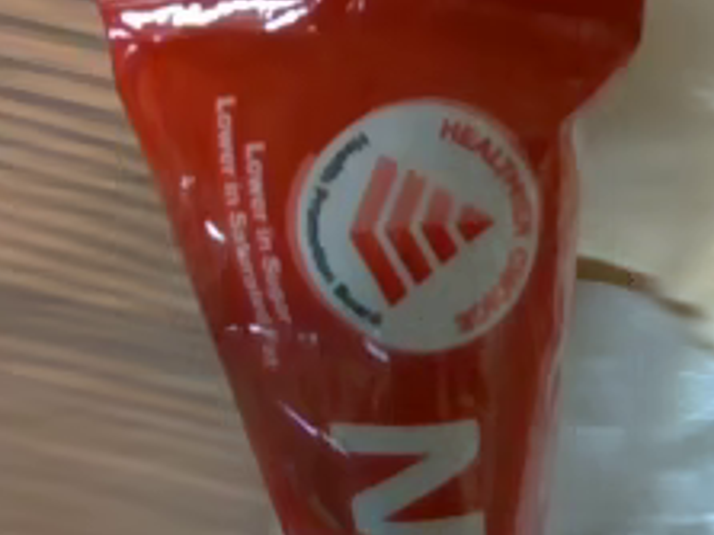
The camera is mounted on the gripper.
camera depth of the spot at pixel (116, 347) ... 16.2 cm
